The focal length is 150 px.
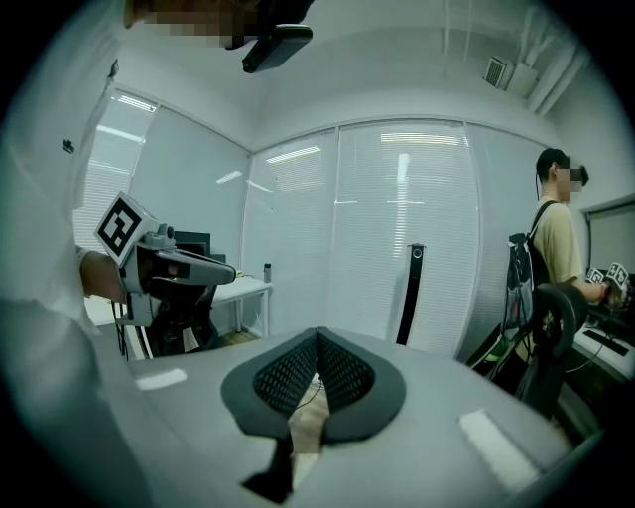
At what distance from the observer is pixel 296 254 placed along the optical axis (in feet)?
4.648

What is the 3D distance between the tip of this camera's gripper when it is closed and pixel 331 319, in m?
1.293

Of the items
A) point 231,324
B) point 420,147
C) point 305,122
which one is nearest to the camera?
point 420,147

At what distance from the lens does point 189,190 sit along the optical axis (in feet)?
3.579

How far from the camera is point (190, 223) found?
1166 mm

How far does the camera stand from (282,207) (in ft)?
4.844

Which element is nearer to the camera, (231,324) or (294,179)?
(294,179)

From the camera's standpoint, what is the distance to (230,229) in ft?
5.239

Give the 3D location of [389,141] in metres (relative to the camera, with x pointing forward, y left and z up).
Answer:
(1.036, -0.615, 0.970)

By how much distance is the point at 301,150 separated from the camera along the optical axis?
1385 mm

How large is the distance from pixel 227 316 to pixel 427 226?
2.268 m

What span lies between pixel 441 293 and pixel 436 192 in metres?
0.751

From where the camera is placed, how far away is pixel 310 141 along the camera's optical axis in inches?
52.81

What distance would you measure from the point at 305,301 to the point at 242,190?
1508 millimetres

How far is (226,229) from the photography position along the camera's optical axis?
5.085 feet

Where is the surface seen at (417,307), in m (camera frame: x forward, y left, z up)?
(0.772, -0.593, -0.315)

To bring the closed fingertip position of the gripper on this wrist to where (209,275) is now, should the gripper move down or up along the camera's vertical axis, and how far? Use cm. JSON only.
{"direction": "up", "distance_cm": 2.8}

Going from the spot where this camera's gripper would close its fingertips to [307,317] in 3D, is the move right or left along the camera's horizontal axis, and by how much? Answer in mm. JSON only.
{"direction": "left", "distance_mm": 95}

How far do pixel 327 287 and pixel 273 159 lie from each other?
60.43 inches

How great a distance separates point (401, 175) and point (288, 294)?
1.474 meters

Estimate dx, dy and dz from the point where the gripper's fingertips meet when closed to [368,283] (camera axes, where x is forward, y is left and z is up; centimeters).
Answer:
(104.1, -41.2, -17.8)

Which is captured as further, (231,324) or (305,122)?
(231,324)

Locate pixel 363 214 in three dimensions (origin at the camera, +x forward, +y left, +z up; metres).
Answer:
(1.155, -0.369, 0.318)

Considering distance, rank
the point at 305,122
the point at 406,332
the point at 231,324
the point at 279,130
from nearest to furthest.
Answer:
the point at 406,332 → the point at 305,122 → the point at 279,130 → the point at 231,324

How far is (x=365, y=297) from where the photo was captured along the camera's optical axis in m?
1.155

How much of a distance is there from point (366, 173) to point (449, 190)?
677 mm

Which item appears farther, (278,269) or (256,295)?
(256,295)
